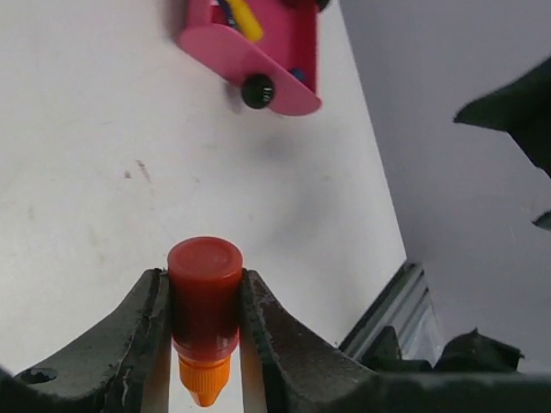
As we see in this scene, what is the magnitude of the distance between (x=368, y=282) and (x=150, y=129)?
388mm

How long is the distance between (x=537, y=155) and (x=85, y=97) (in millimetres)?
341

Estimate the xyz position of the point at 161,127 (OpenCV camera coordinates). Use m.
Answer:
(-0.084, -0.058, 0.358)

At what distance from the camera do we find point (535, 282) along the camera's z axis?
79.7 cm

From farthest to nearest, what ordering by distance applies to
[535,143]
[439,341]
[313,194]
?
1. [439,341]
2. [313,194]
3. [535,143]

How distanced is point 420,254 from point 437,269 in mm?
36

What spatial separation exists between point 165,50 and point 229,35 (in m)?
0.051

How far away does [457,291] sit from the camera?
0.849 metres

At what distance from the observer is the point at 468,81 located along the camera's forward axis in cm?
76.6

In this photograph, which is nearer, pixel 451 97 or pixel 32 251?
pixel 32 251

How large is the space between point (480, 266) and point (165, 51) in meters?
0.637

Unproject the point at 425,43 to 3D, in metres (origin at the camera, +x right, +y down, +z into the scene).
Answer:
(0.217, -0.241, 0.777)

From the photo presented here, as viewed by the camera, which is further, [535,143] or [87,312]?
[535,143]

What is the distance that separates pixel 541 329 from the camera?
809 mm

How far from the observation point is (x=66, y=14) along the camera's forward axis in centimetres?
30.0

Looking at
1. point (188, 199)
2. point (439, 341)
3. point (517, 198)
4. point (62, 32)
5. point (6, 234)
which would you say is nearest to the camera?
point (6, 234)

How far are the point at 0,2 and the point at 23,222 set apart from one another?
4.86 inches

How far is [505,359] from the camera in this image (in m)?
0.524

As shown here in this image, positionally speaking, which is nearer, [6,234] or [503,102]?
[6,234]

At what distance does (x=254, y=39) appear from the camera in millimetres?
450

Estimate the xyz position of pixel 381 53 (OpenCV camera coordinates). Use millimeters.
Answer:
(160, -236, 806)

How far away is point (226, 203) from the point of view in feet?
1.344

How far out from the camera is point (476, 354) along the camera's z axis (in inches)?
20.31
